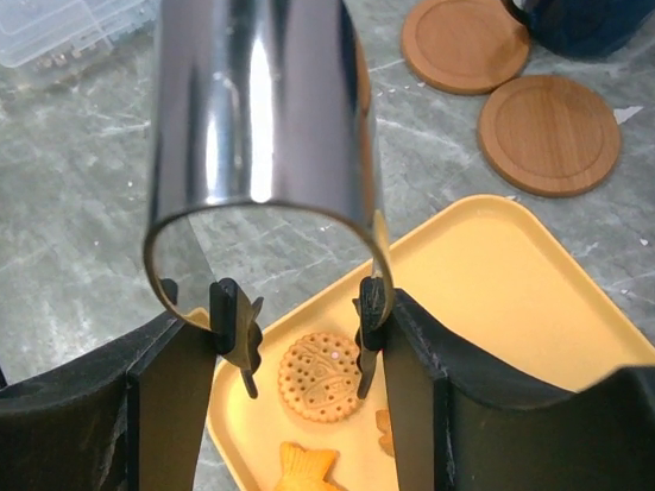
Report the depth value at pixel <635, 290>. Answer in cm.
30.3
Report the depth value at the smooth yellow rectangular tray located at <485, 272>. Answer in cm.
30.7
Report the depth value at the grey marbled table located at <46, 189>. Answer in cm.
34.1
Report the depth value at pixel <472, 384>. Answer in cm.
7.7
